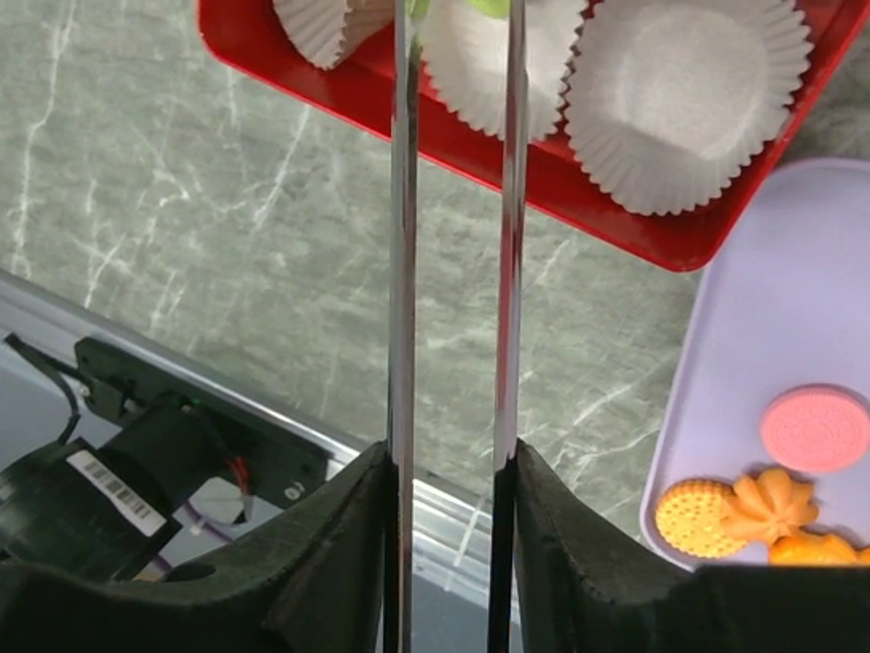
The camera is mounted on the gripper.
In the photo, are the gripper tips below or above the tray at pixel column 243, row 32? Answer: below
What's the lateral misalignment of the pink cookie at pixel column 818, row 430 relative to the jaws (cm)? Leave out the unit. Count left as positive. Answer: -15.9
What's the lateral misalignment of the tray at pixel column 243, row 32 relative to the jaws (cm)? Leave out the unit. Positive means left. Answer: +8.1
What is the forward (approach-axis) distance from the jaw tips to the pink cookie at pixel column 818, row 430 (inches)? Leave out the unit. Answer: 3.2
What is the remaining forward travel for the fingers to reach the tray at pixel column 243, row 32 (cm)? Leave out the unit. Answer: 16.5
